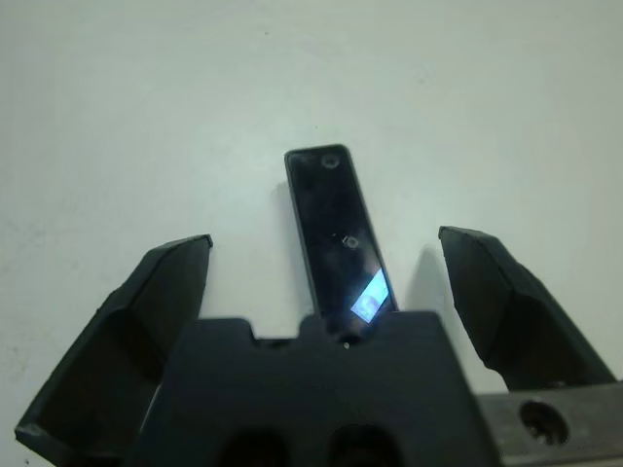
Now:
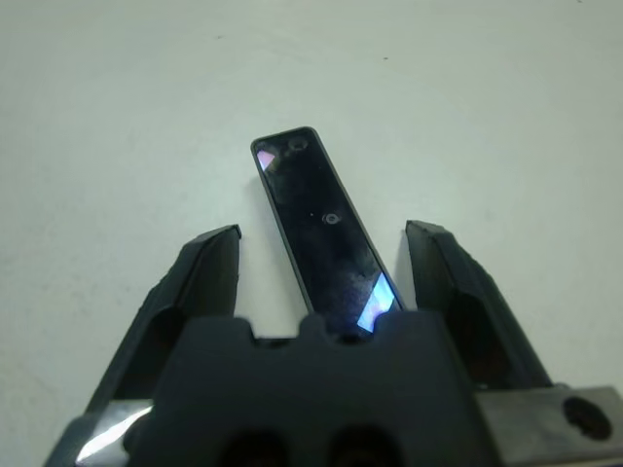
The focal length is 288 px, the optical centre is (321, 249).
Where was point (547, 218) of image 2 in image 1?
hidden
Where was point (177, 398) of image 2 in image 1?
on the gripper
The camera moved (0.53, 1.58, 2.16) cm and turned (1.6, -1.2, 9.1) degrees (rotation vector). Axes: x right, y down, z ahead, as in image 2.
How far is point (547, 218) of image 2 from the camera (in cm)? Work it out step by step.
In image 1: hidden, so can't triangulate
Depth ≈ 13.4 cm
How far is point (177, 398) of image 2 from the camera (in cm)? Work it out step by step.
In image 1: it moves with the camera, so can't triangulate
Depth ≈ 4.9 cm
